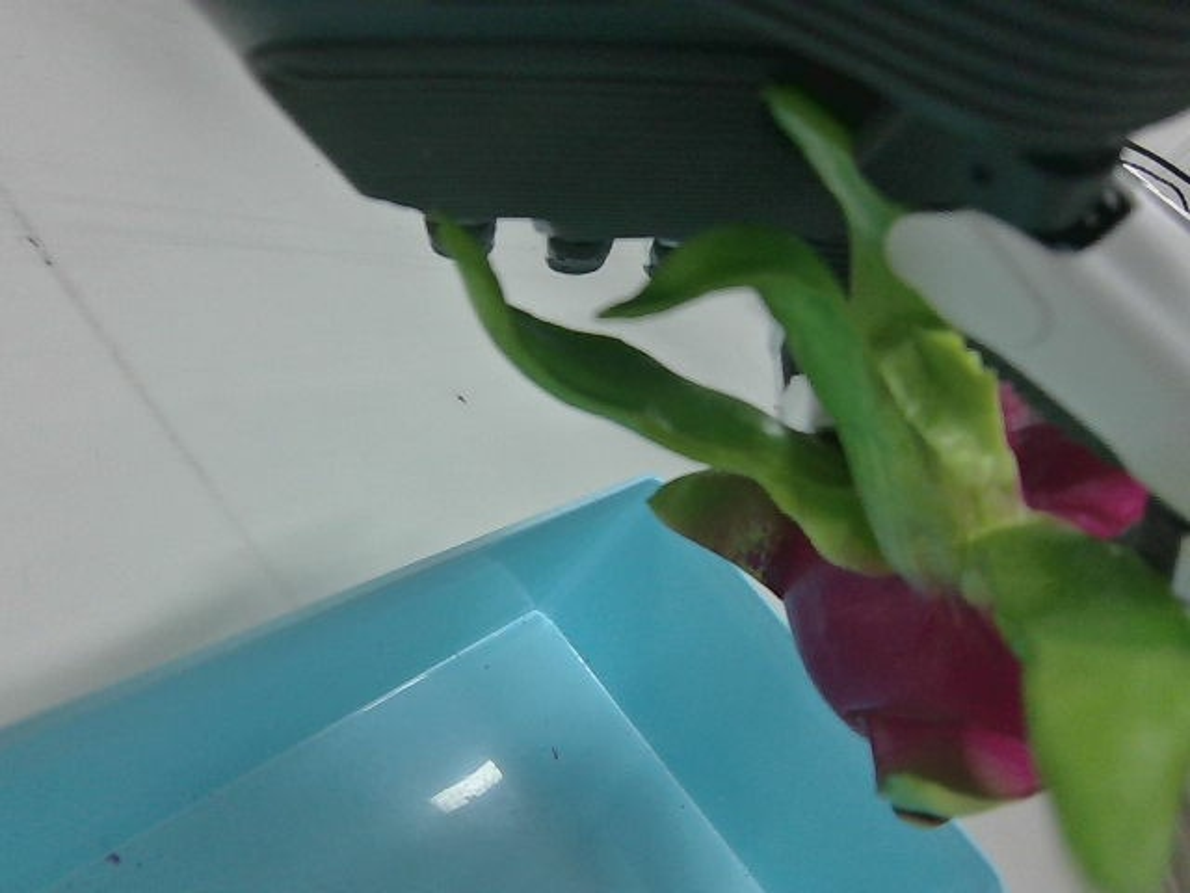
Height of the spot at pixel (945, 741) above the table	8 inches
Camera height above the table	11 inches
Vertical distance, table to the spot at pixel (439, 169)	10 inches
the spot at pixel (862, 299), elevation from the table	11 inches
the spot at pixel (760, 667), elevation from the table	4 inches
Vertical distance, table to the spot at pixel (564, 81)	11 inches
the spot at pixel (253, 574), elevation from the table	0 inches
